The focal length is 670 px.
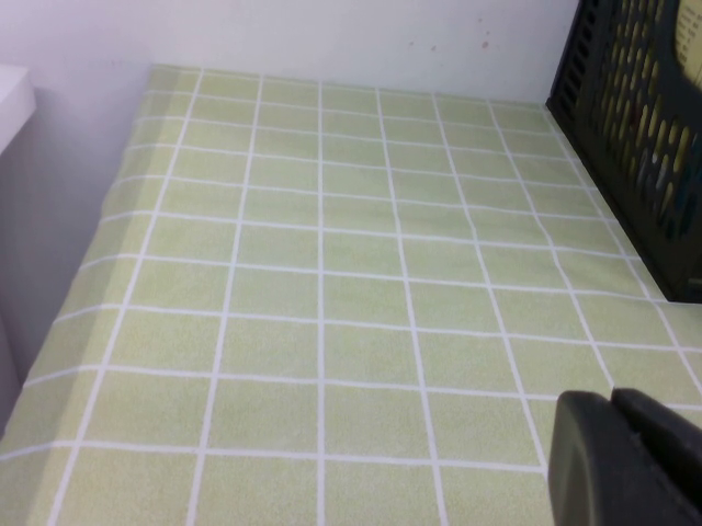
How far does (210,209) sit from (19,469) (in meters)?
0.192

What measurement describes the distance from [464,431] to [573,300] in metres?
0.126

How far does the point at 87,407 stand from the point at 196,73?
34.8 cm

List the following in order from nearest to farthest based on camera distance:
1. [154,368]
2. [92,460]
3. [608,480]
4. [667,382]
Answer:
[608,480] < [92,460] < [154,368] < [667,382]

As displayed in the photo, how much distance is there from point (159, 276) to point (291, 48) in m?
0.284

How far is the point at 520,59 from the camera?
575 millimetres

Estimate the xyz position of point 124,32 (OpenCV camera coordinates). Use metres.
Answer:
(-0.184, -0.191, 0.540)

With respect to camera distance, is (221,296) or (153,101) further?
(153,101)

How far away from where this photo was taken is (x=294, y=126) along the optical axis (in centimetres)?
50.4

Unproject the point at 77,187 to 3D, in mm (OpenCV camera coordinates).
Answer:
(-255, -76, 620)

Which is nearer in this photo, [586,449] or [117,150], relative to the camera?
[586,449]

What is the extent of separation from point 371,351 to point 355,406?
0.036m

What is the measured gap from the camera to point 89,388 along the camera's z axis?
289mm

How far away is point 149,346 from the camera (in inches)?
12.29

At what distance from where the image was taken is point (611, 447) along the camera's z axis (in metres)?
0.092

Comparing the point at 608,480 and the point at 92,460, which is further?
the point at 92,460

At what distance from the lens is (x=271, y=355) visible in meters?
0.318

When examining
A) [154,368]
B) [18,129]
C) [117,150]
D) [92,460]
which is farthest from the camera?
[117,150]

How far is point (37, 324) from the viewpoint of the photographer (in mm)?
715

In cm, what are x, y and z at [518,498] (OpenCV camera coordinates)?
(6.7, 9.4, 27.6)

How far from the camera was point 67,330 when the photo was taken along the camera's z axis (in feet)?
1.047

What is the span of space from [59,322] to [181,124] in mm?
206

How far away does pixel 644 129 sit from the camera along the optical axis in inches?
17.28
